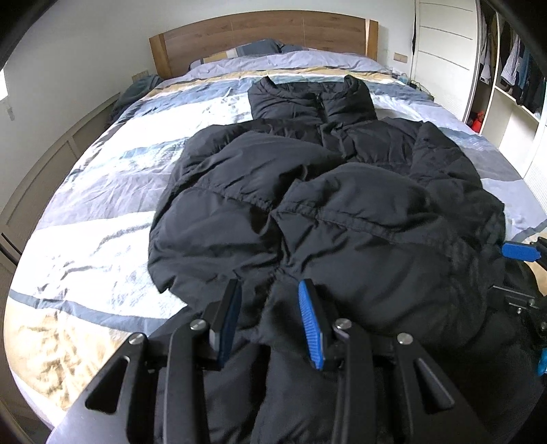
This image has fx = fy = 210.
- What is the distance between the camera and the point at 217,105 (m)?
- 0.59 m
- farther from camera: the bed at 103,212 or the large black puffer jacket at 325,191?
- the bed
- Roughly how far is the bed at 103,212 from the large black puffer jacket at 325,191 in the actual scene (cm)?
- 40 cm
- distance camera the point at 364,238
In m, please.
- 0.13 m
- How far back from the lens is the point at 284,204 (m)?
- 0.16 m
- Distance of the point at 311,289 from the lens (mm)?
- 104 mm
